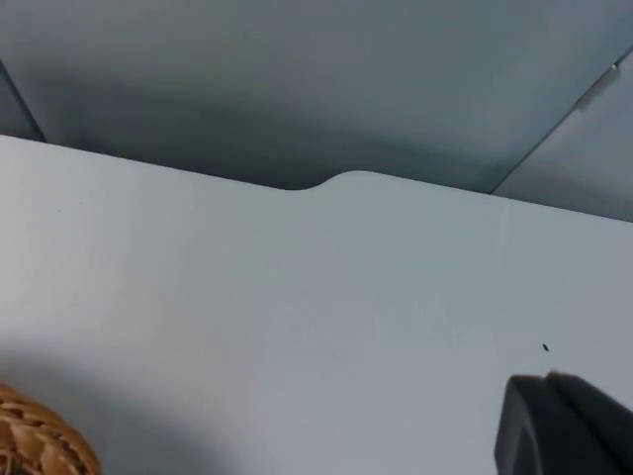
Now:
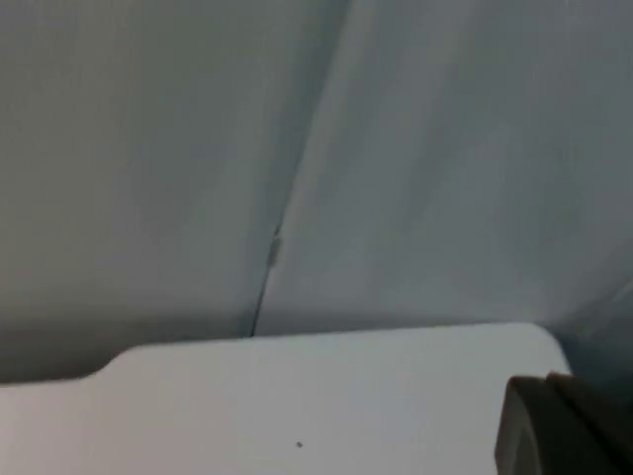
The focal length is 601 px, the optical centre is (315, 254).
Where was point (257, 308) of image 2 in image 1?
[517, 164]
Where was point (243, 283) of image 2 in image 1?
[519, 124]
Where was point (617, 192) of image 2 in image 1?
out of view
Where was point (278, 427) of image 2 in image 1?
[510, 321]
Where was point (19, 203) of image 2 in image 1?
out of view
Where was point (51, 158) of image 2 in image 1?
out of view
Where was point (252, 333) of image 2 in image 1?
[490, 193]
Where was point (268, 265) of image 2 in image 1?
[570, 106]
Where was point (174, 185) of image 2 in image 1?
out of view
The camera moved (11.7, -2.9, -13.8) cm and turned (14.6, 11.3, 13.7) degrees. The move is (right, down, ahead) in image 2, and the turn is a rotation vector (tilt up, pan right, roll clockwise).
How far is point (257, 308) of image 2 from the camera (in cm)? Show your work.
Same point in image 1: (517, 164)
Lens distortion: small
With the camera's turn undone = (517, 164) rotated by (-14.6, -11.3, -13.7) degrees = (383, 288)
Parallax in x = 383 − 257 = 126 px
Pixels from centre = 383 − 315 = 68 px
Depth = (focal length × move right − pixels from centre × move ahead) ÷ parallax = (601 × 11.7 − 68 × (-13.8)) ÷ 126 = (7031.7 − (-938.4)) ÷ 126 = 7970.1 ÷ 126 = 63.3 cm
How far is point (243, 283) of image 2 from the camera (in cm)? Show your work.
Same point in image 1: (519, 124)
Lens distortion: small
With the camera's turn undone = (519, 124) rotated by (-14.6, -11.3, -13.7) degrees = (374, 253)
Parallax in x = 374 − 243 = 131 px
Pixels from centre = 374 − 315 = 59 px
Depth = (focal length × move right − pixels from centre × move ahead) ÷ parallax = (601 × 11.7 − 59 × (-13.8)) ÷ 131 = (7031.7 − (-814.2)) ÷ 131 = 7845.9 ÷ 131 = 59.9 cm
